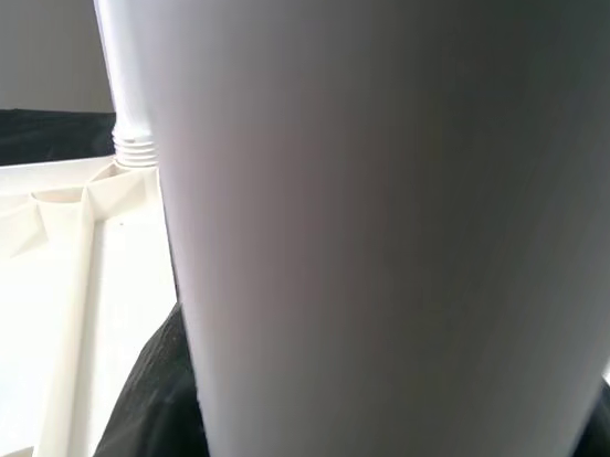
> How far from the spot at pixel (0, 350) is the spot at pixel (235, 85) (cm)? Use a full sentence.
The estimated distance from the spot at pixel (0, 350) to the spot at pixel (235, 85) is 27.3 centimetres.
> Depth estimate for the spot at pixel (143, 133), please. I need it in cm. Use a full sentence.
From where the picture was taken, the spot at pixel (143, 133) is about 40.9 centimetres away.
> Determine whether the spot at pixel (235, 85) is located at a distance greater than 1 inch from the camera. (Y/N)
Y
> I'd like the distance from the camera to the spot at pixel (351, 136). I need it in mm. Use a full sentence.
The distance from the camera to the spot at pixel (351, 136) is 48 millimetres.
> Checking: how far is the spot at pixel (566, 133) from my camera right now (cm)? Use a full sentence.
Looking through the camera, the spot at pixel (566, 133) is about 4.7 centimetres away.
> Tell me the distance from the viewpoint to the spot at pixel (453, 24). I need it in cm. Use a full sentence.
The spot at pixel (453, 24) is at a depth of 4.3 centimetres.
